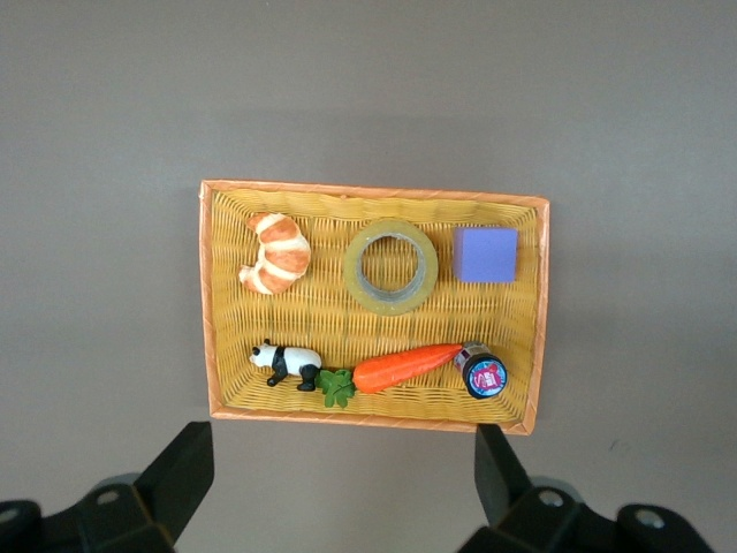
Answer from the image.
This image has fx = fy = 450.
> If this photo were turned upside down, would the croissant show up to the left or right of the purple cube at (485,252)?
right
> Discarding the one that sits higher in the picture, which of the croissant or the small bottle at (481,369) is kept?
the small bottle
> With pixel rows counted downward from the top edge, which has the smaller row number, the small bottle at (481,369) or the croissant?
the croissant
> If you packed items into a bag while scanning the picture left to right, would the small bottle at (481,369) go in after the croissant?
yes
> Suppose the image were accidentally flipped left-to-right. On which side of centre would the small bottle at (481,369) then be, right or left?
left
